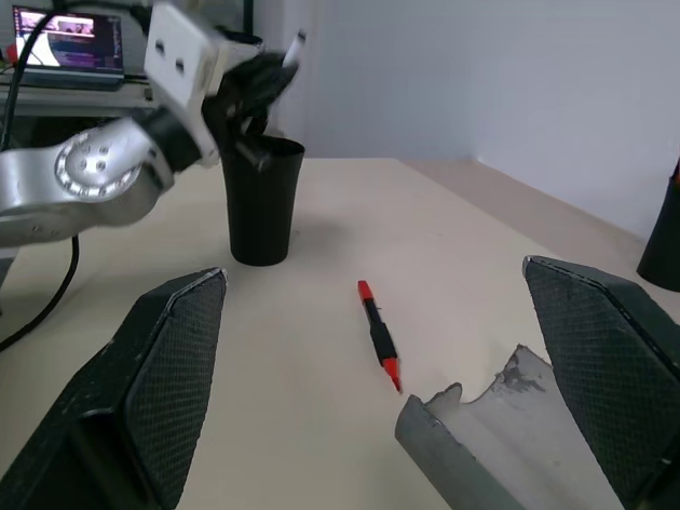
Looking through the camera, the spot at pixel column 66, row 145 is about 28.1 cm away.
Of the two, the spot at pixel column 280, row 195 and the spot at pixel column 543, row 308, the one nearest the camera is the spot at pixel column 543, row 308.
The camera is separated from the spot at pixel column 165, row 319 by 6.9 cm.
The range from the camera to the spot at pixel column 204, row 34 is 24.9 cm.
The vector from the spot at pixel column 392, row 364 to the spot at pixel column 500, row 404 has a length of 8.0 cm.
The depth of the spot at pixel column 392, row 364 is 31.6 cm.
